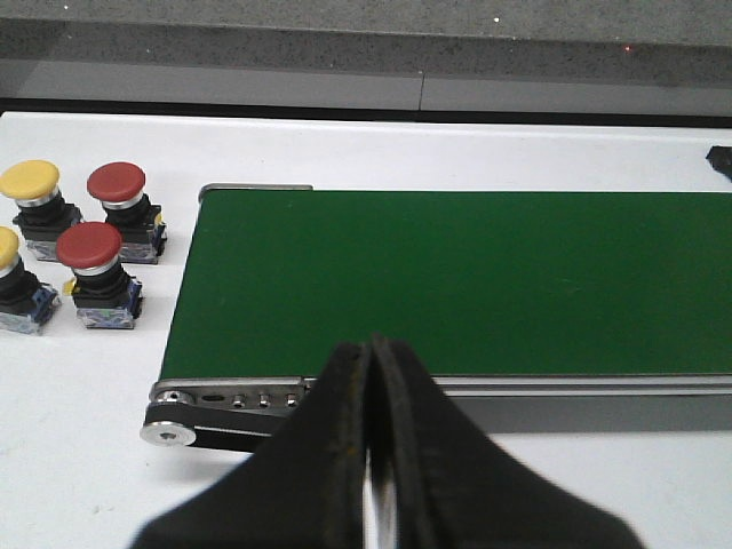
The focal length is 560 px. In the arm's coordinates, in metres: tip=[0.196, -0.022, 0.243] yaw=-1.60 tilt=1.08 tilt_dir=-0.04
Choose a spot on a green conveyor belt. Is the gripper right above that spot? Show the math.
Green conveyor belt: at (458, 281)
Spot straight below the gripper: below the image
Error right in the image ≈ 0.066 m
Error up in the image ≈ 0.168 m
Image right, in the arm's axes = (cos(yaw), sin(yaw)) = (cos(-1.60), sin(-1.60)) = (-0.029, -1.000)
Image up, in the arm's axes = (-sin(yaw), cos(yaw)) = (1.000, -0.029)
Move = error right · image right + error up · image up = 0.066 · (-0.029, -1.000) + 0.168 · (1.000, -0.029) = (0.166, -0.071) m
Goal = tip + move = (0.196, -0.022) + (0.166, -0.071) = (0.362, -0.093) m
Distance to move = √(0.166² + (-0.071)²) = 0.181 m
Lined up (within 0.02 m)? 0.181 ≥ 0.02, so no
